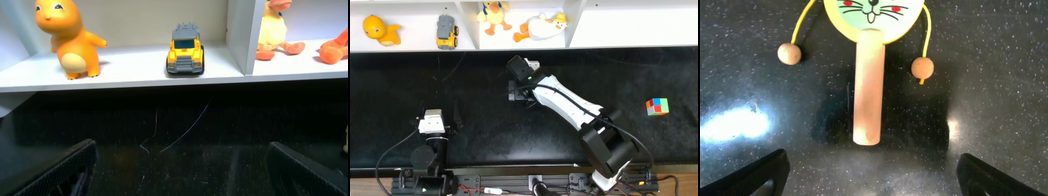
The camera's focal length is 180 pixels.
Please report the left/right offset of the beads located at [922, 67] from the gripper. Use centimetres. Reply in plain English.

The lateral move that lines the hand up with the beads located at [922, 67] is 2.4 cm right.

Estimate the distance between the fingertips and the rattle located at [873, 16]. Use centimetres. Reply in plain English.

From the fingertips, the distance to the rattle located at [873, 16] comes to 7.0 cm.

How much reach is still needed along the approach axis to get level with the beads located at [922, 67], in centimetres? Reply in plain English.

The beads located at [922, 67] lie ahead of the gripper tips, along the gripper axis, by 1.2 cm.

